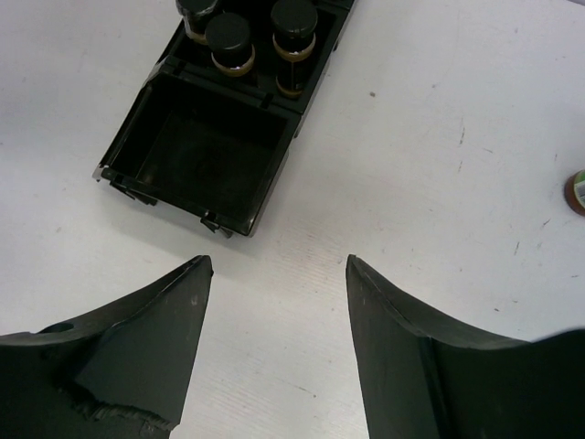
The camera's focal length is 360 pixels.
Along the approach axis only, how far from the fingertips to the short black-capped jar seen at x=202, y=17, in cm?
25.9 cm from the fingertips.
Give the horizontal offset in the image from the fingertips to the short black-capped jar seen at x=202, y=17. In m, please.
Should be 0.076 m left.
